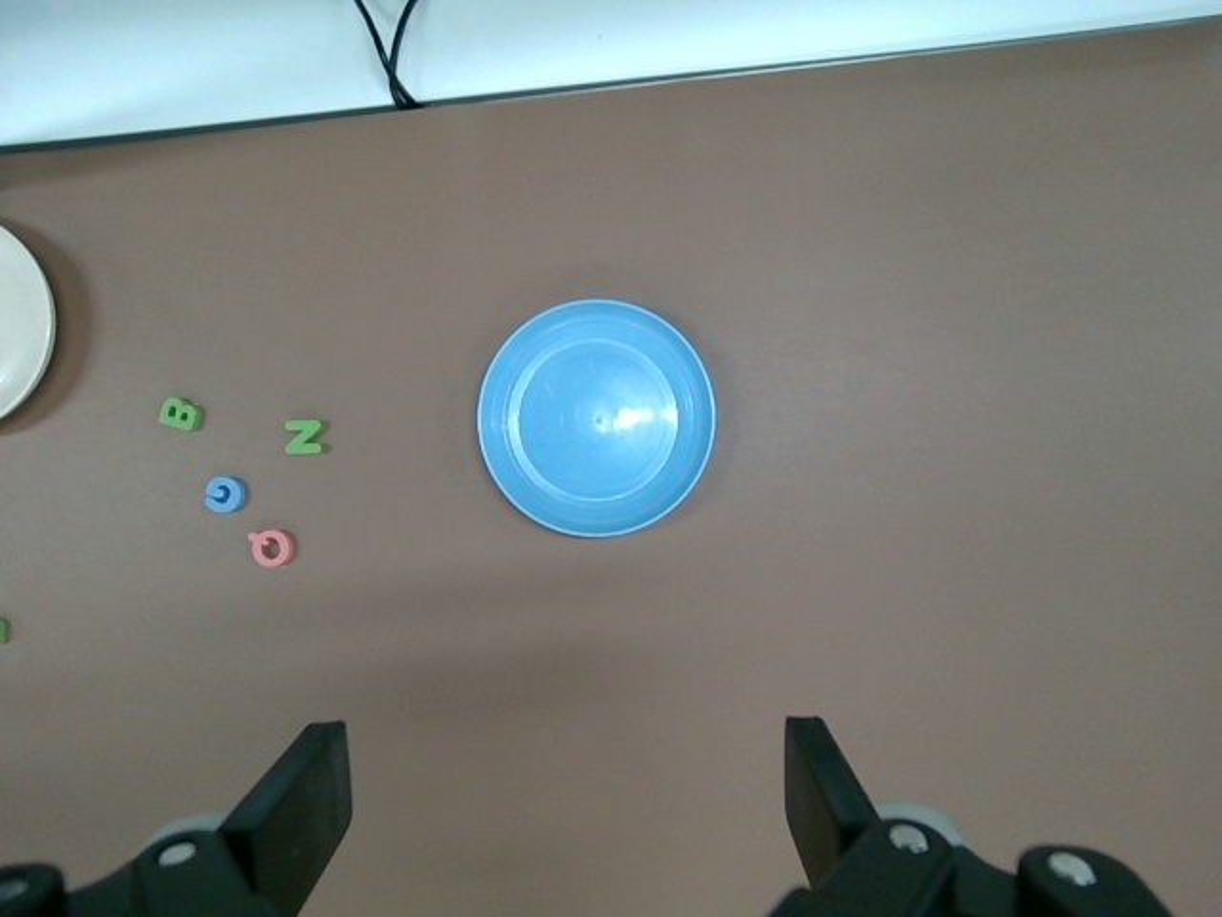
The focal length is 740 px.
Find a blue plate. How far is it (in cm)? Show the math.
Location: (596, 421)
Opposite edges: (478, 418), (715, 418)
Size in pixels = 715 − 478 = 237 px
Real size ≈ 19.9 cm
Distance = focal length × real size ÷ size in pixels = 740 × 19.9 ÷ 237 = 62.1 cm
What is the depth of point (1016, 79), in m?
0.636
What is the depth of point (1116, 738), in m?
0.616
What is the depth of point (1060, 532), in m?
0.623
